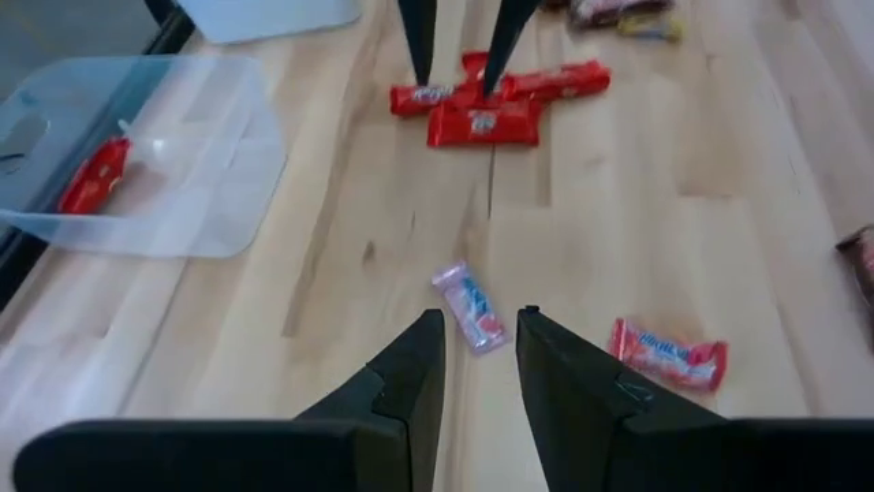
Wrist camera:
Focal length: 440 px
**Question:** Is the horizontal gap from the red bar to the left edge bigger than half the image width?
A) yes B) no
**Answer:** B

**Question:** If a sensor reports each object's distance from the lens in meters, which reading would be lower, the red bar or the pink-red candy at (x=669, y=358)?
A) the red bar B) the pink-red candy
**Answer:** B

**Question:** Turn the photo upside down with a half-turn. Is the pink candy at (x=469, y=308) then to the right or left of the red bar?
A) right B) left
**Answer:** B

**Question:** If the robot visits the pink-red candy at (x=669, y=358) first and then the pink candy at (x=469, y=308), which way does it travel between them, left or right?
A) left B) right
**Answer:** A

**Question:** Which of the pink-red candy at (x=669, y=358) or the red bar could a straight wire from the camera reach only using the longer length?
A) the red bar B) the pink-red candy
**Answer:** A

